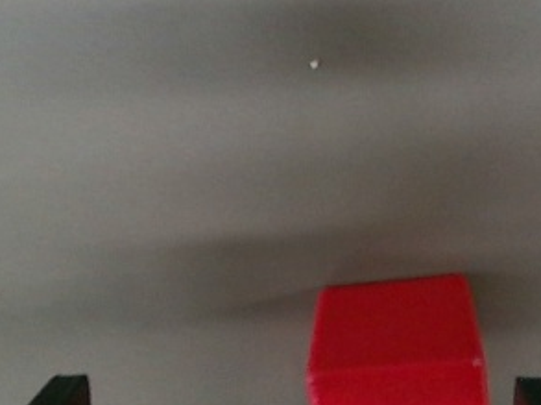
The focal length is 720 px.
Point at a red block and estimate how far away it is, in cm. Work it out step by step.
Pixel: (394, 372)
Opposite edges: (311, 402), (486, 386)
Size in pixels = sqrt((486 - 311)^2 + (402 - 386)^2) = 176 px
True size ≈ 4.8 cm
Distance = focal length * true size / size in pixels = 720 * 4.8 / 176 = 19.6 cm
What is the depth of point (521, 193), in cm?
22.8
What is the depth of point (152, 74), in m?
0.221
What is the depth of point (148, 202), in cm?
23.2
